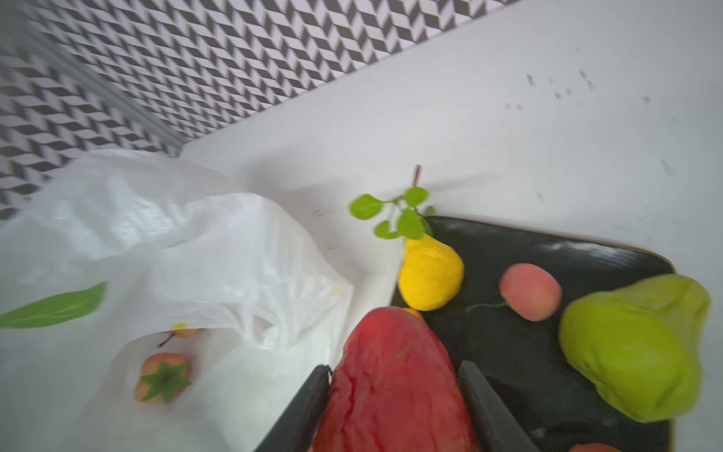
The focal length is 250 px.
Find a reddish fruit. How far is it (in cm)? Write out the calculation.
Position in the image: (531, 290)
Endpoints: (514, 310), (546, 271)
Apparent size = sqrt((546 - 514)^2 + (310 - 271)^2) = 50 px
Physical size ≈ 3.4 cm
Depth = focal length * physical size / apparent size = 250 * 3.4 / 50 = 17.0 cm
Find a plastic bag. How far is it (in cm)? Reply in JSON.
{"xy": [202, 256], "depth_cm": 23.2}
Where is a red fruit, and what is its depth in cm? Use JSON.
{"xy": [412, 424], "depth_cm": 6.5}
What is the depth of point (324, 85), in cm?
48.1
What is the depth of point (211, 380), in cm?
30.7
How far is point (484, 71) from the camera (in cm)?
33.3
